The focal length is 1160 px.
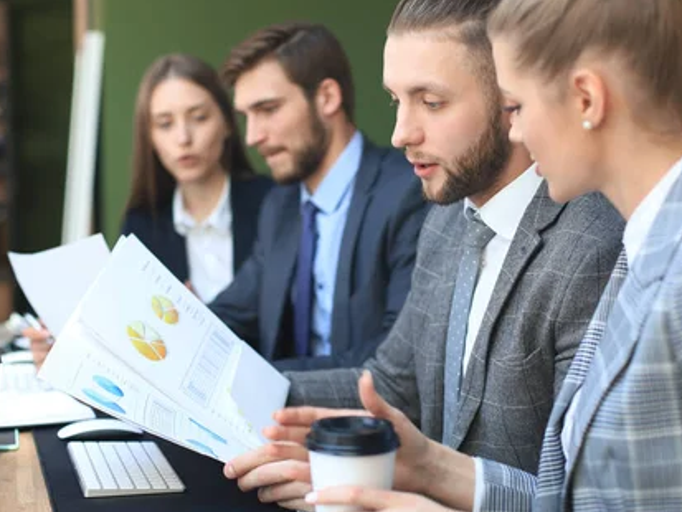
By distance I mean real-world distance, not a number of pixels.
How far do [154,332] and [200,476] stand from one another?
209 millimetres

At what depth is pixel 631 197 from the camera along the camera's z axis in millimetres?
1254

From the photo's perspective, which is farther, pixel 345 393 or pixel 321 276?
pixel 321 276

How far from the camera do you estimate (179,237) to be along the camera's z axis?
150 inches

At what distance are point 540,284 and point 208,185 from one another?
7.52ft

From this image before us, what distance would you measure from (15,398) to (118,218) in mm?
2422

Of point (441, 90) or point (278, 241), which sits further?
point (278, 241)

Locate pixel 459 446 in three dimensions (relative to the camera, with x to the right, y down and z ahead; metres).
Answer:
(0.18, 0.29, 1.76)

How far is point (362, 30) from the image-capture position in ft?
14.2

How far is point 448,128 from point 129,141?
2746 millimetres

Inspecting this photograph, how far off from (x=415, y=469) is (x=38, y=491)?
1.61 feet

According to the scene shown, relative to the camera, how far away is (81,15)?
23.1 feet

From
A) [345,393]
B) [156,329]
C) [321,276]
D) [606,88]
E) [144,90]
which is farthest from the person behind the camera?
[144,90]

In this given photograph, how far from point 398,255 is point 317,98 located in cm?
67

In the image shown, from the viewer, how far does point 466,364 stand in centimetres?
182

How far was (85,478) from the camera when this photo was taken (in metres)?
1.53

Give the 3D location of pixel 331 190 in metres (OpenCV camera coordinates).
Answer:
(-0.03, -0.17, 2.96)

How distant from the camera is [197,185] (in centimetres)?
380

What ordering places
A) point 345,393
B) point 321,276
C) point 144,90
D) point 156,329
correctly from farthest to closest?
point 144,90 > point 321,276 > point 345,393 > point 156,329

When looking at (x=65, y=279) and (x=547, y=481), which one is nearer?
(x=547, y=481)

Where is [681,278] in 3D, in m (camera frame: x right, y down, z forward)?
(0.32, 0.02, 1.12)

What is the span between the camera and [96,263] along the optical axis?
7.43 ft

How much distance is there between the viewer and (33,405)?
6.67 ft
